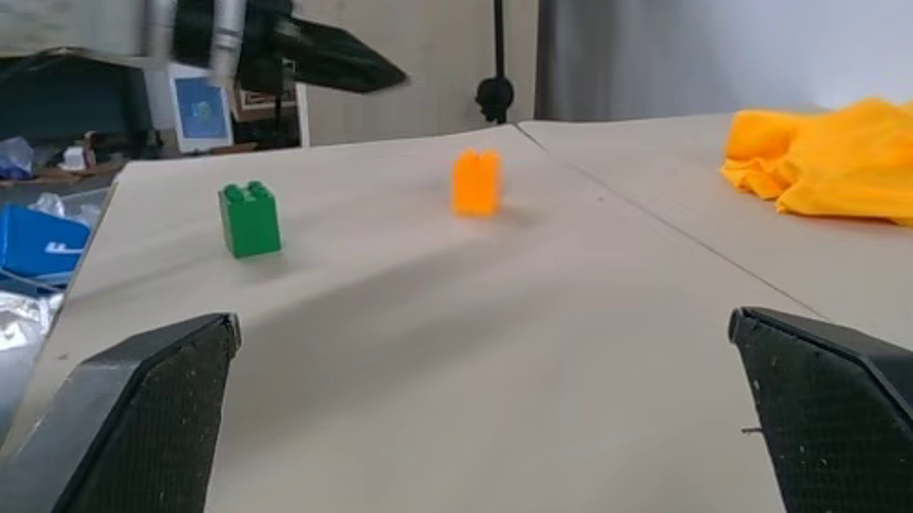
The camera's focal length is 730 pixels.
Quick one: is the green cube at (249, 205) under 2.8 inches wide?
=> Yes
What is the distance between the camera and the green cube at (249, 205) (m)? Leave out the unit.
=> 0.479
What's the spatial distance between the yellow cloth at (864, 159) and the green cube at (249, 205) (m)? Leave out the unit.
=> 0.466
